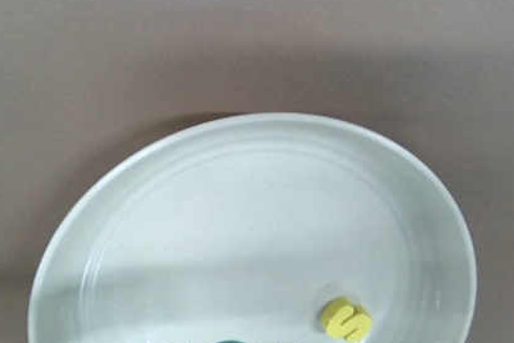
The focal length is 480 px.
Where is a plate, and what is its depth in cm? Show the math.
Pixel: (236, 225)
Edges: (38, 270), (474, 270)
Span in pixels = 474 − 38 = 436 px
Actual span ≈ 18.7 cm
Distance = focal length × actual span / span in pixels = 480 × 18.7 / 436 = 20.6 cm
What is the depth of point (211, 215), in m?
0.21
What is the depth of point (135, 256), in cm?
21.0
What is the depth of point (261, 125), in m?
0.19
